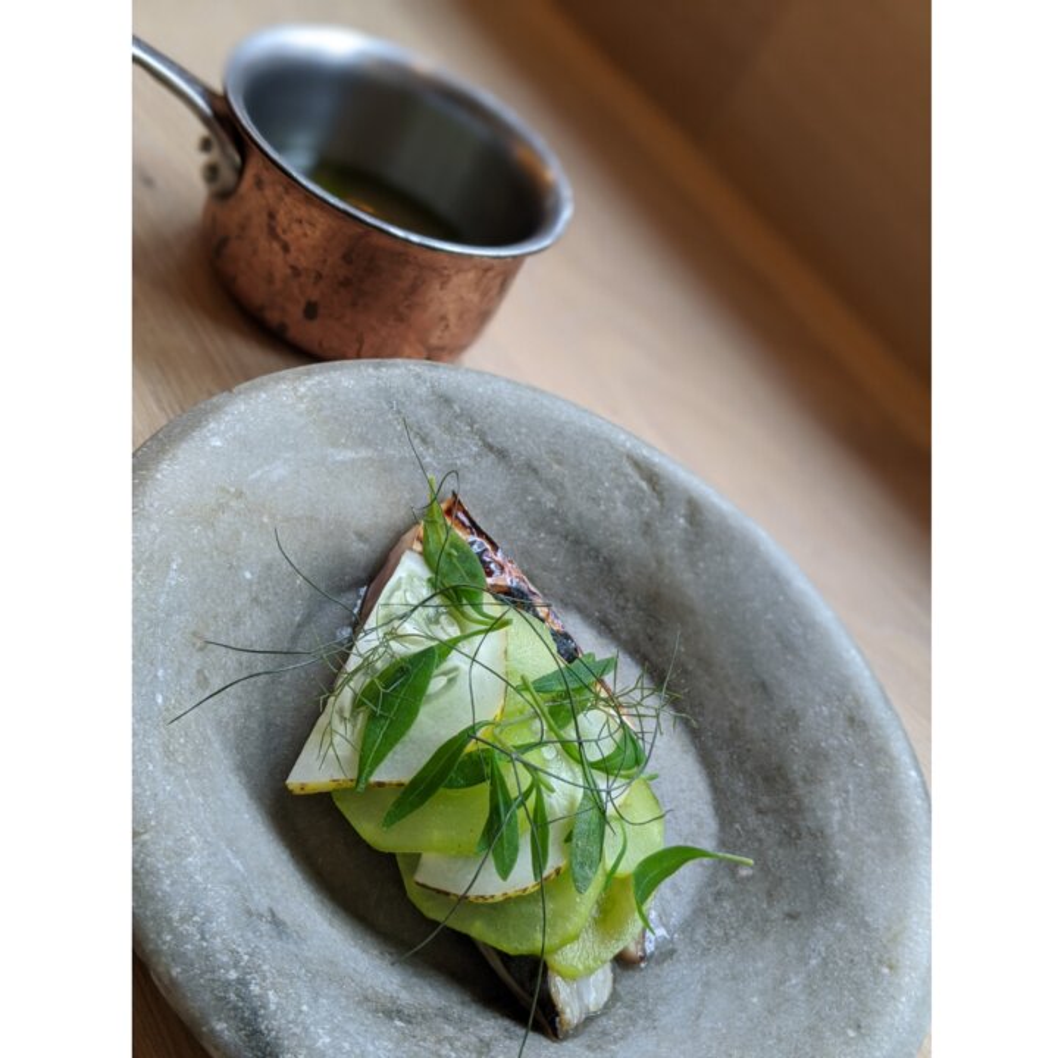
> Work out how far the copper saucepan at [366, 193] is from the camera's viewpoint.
I'd estimate 62.7 centimetres.
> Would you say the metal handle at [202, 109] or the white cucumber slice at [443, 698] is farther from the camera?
The more distant is the metal handle.
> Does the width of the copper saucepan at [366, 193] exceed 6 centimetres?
yes
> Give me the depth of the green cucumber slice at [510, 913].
Its depth is about 45.3 centimetres.
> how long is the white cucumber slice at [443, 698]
I make the white cucumber slice at [443, 698] about 6.4 centimetres.
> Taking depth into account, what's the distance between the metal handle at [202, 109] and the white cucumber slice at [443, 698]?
About 19.7 centimetres, straight-line.
